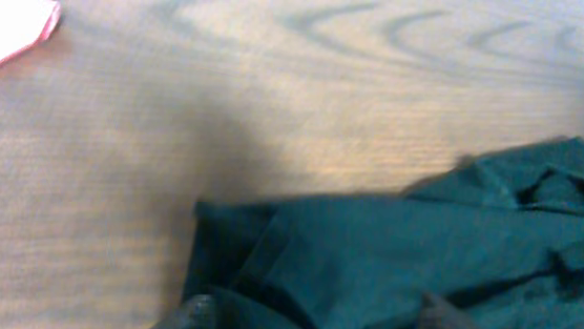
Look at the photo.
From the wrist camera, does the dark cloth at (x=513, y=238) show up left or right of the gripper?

right

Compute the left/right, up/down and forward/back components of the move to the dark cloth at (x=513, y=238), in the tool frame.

16.7 cm right; 8.5 cm down; 16.1 cm forward

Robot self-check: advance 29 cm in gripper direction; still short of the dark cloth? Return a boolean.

false

